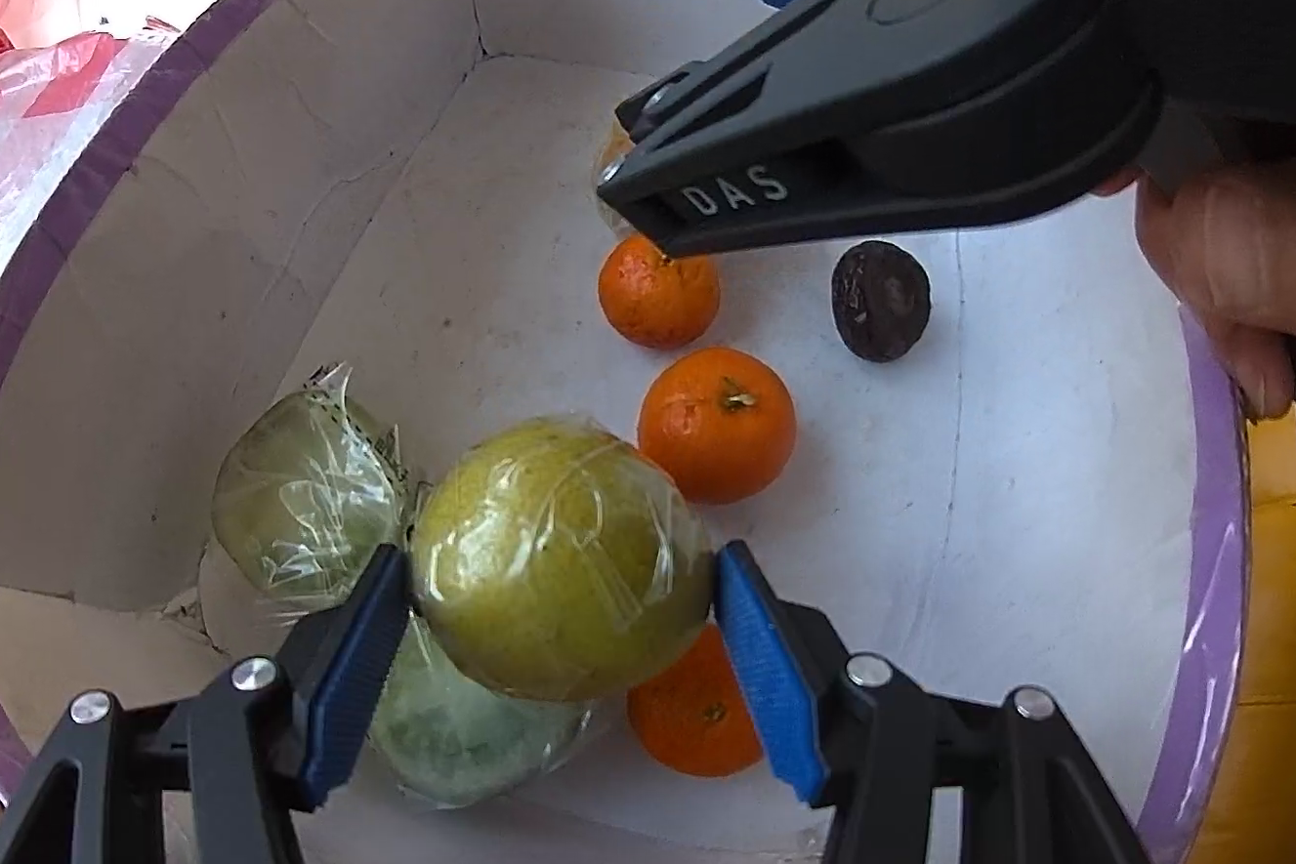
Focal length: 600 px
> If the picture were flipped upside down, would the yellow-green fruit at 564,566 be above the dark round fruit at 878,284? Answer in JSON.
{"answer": "yes"}
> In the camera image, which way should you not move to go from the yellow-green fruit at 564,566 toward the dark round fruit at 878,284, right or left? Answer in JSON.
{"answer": "left"}
